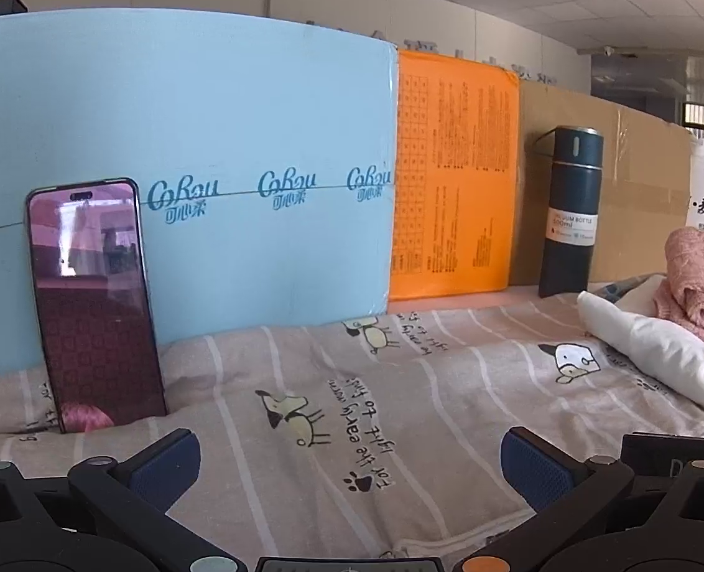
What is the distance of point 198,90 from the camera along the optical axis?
0.975 feet

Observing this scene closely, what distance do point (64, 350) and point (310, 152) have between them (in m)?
0.24

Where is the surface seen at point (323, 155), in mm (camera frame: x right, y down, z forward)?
(-24, -109, 380)

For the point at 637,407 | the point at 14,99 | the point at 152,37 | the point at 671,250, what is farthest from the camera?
the point at 671,250

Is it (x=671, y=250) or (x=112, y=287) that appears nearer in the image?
(x=112, y=287)

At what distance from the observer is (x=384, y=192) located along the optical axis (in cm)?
43.5

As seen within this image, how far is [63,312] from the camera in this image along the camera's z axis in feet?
0.81

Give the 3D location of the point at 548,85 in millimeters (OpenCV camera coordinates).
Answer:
(262, -274, 546)

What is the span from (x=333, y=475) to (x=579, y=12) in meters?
5.29

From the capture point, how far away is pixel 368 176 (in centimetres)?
41.7

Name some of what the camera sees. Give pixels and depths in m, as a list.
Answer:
- pale blue printed foam board (226, 140): 0.321 m
- grey striped cartoon-print garment (412, 389): 0.291 m
- dark-screened smartphone (94, 305): 0.256 m

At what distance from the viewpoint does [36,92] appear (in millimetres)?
224

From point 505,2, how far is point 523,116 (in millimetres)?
4653

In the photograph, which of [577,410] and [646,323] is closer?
[577,410]

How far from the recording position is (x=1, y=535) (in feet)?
0.17

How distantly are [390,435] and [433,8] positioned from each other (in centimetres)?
502.2

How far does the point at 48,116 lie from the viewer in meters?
0.23

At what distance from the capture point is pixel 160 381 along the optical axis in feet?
0.92
